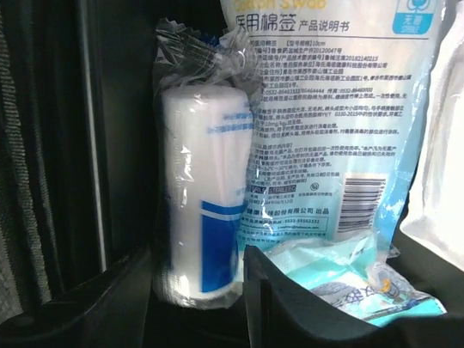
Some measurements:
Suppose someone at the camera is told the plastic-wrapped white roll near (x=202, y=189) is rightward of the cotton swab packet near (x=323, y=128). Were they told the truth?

no

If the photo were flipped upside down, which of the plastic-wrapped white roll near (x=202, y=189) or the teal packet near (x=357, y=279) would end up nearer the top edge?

the teal packet

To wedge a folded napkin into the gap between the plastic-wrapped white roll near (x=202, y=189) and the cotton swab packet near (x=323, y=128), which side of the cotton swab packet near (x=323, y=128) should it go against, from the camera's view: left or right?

left

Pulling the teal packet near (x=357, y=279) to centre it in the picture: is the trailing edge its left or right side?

right

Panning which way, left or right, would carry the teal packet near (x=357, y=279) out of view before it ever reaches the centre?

left

